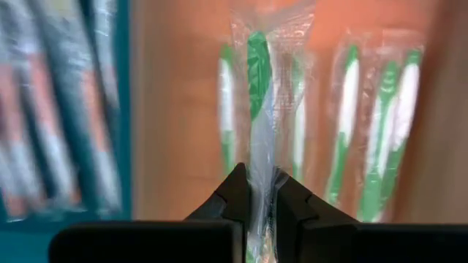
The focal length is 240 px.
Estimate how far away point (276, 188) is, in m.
0.080
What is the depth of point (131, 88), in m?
0.180
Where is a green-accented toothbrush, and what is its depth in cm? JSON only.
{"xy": [382, 123], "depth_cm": 17.3}
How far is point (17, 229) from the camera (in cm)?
20.5
